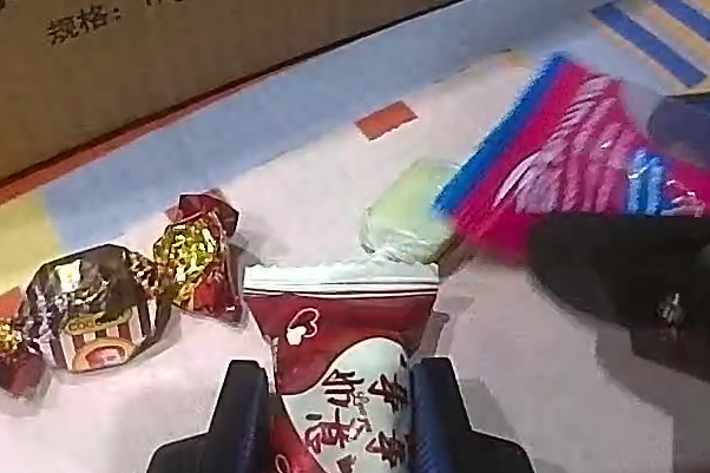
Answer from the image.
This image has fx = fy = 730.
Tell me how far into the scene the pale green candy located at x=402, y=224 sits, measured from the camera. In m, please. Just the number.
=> 0.142
